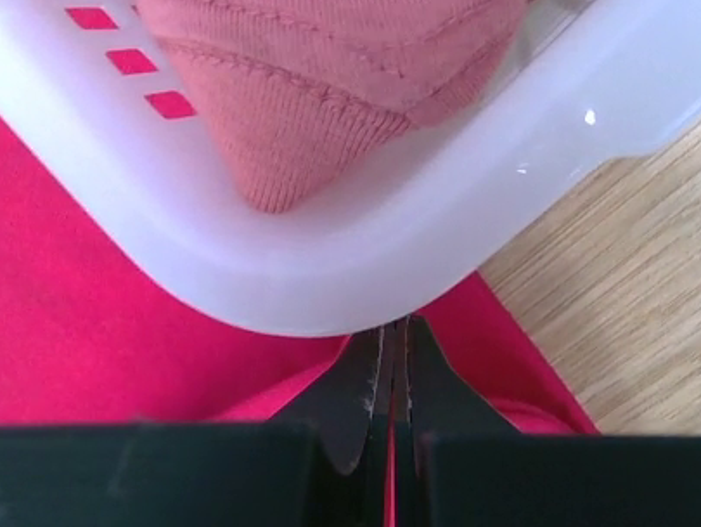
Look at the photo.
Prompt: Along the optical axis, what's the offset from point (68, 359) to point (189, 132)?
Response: -150 mm

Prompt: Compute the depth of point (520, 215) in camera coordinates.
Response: 85 mm

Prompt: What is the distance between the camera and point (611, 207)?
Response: 175 mm

